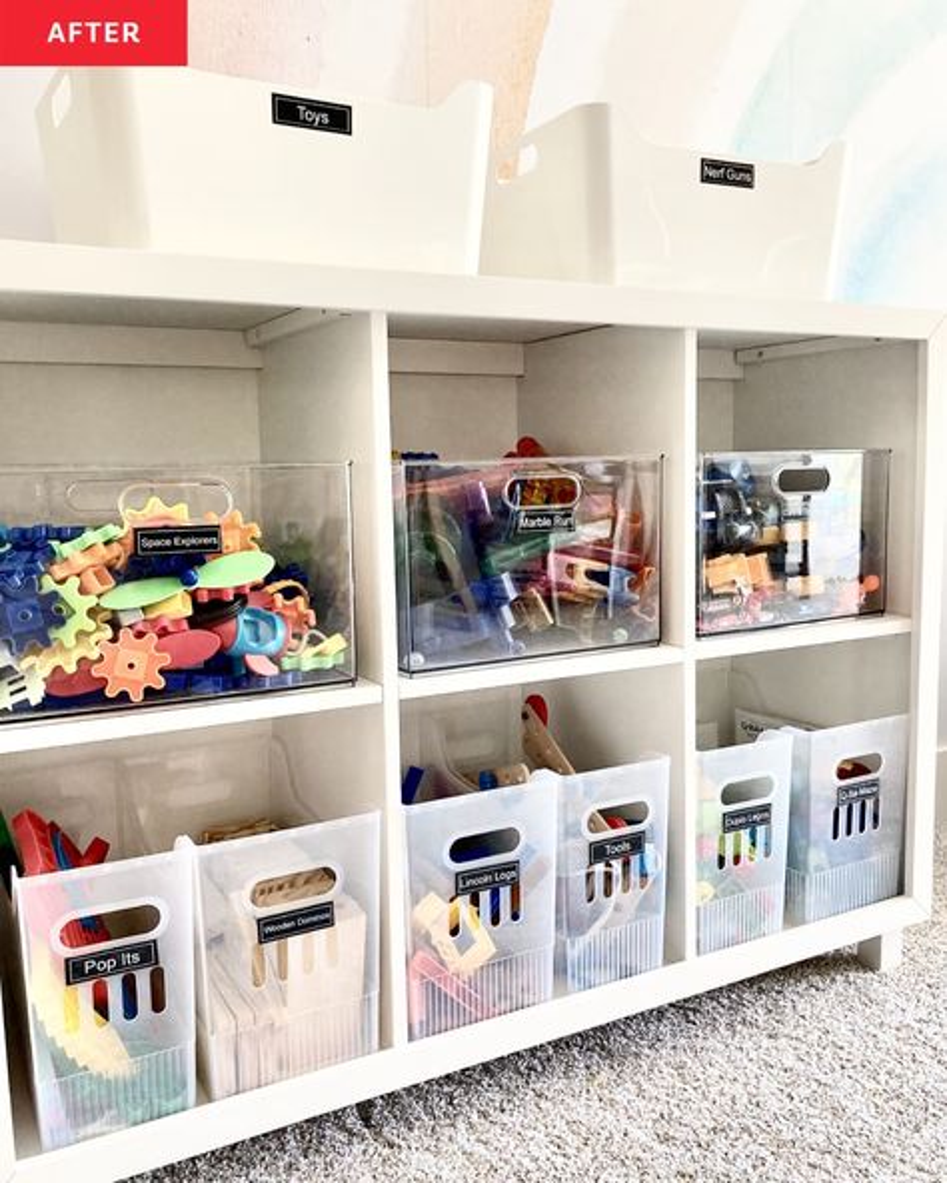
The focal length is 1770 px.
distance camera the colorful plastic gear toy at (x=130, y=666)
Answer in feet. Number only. 4.4
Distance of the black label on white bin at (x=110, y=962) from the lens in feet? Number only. 4.4
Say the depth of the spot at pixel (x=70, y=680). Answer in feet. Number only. 4.4
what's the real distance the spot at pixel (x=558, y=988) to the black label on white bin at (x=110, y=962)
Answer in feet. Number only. 1.4
